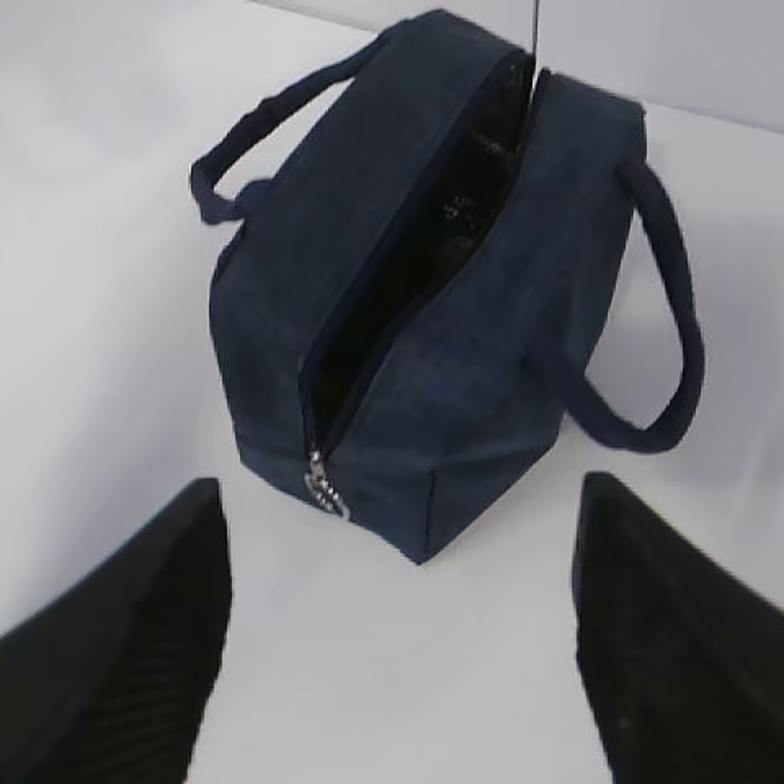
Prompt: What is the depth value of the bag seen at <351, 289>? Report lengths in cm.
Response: Roughly 33 cm.

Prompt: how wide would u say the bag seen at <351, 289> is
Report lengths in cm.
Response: Just about 22 cm.

